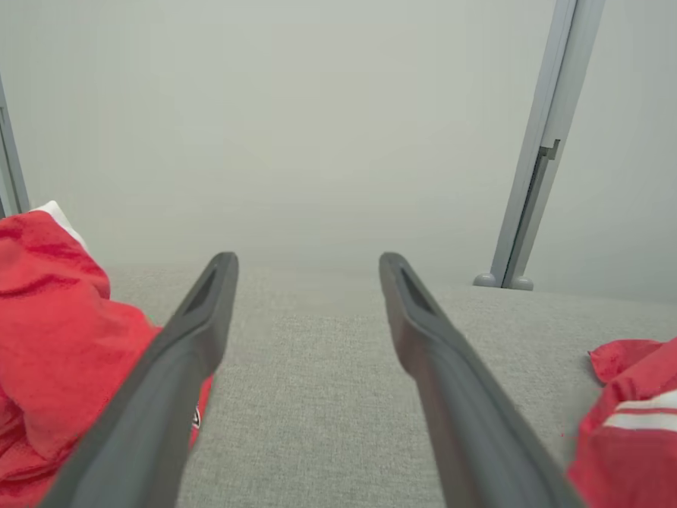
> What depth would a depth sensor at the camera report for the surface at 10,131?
~26.2 inches.
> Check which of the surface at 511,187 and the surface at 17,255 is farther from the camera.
The surface at 511,187.
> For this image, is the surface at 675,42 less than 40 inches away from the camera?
Yes.
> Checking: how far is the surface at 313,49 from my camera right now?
~23.0 inches.
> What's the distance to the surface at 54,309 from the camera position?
~7.8 inches.
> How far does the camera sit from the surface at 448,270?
~28.9 inches.
